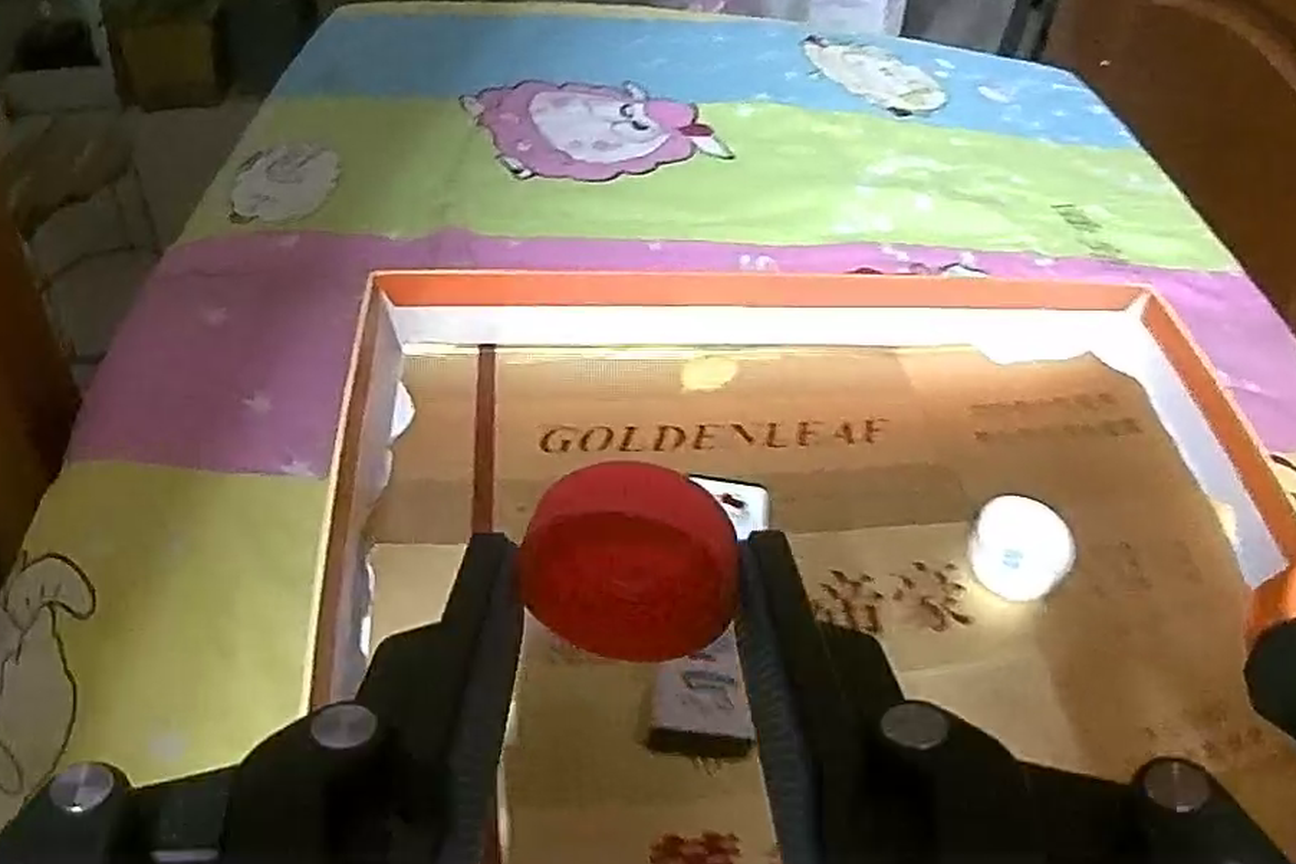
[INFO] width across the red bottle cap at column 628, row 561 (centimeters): 3
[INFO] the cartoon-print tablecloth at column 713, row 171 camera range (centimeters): 41
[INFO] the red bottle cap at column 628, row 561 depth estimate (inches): 4
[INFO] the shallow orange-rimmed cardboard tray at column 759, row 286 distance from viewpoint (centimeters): 30
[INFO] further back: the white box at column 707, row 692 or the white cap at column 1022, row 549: white cap
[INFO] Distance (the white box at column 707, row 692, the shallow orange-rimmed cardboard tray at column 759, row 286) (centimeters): 14
